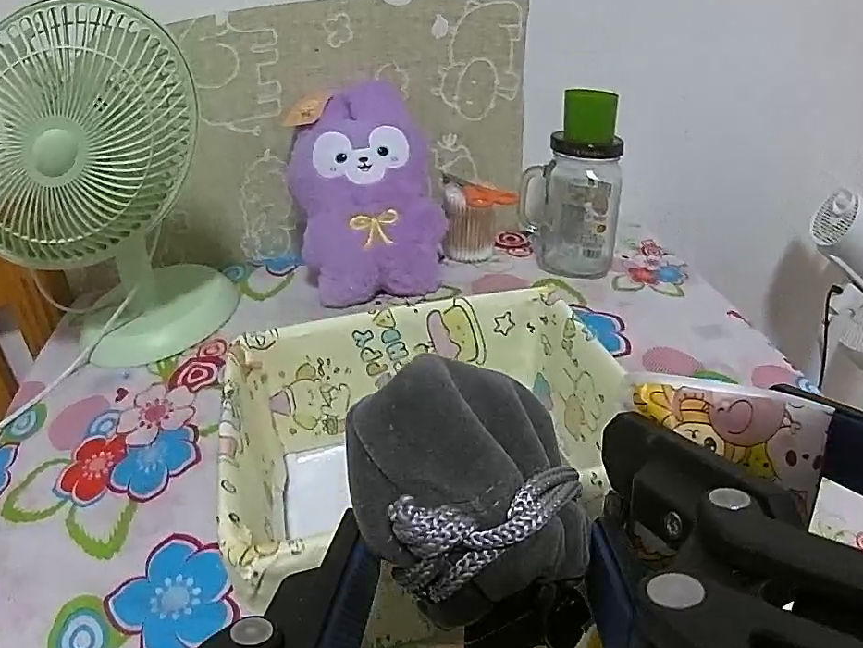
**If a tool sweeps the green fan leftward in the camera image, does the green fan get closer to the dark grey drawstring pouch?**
No

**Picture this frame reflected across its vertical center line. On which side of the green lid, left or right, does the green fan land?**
Right

